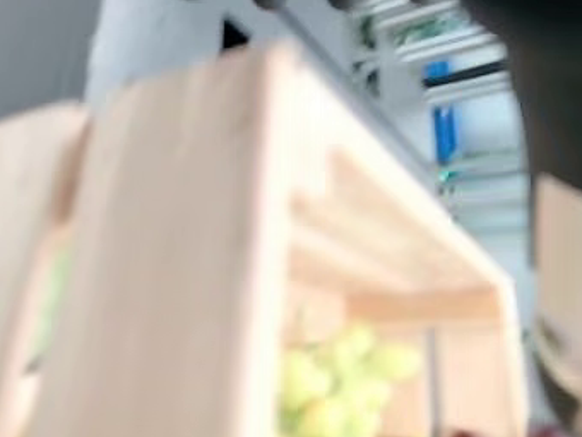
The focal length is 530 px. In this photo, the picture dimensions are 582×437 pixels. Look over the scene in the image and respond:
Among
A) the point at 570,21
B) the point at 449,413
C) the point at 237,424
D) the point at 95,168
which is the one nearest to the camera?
the point at 570,21

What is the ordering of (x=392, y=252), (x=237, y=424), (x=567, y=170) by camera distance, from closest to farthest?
(x=567, y=170)
(x=237, y=424)
(x=392, y=252)

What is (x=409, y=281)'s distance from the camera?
0.385 m

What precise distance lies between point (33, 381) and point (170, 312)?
0.177 feet

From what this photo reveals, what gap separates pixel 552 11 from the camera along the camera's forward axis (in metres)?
0.056

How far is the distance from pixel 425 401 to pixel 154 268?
348mm

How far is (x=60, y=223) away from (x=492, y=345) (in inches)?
13.79

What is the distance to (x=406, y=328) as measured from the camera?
43.2cm

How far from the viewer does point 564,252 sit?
98 mm

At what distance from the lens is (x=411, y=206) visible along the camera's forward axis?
0.224 meters

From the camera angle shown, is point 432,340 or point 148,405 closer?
point 148,405

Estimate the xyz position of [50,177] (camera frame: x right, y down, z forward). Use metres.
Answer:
(-0.069, -0.012, 0.160)

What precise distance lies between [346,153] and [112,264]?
0.251ft

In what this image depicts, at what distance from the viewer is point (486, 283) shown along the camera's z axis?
1.271 feet

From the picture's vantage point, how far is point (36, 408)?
4.90 inches

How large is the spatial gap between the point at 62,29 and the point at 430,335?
33.5 cm

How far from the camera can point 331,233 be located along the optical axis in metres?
0.263

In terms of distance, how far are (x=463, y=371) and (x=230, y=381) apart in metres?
0.356

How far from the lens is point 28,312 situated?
147mm

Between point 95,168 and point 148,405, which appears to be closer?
point 148,405

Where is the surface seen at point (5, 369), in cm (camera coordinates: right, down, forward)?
(-7.0, 3.7, 14.2)

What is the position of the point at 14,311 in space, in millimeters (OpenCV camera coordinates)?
(-71, 23, 147)

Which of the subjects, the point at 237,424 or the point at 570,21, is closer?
the point at 570,21
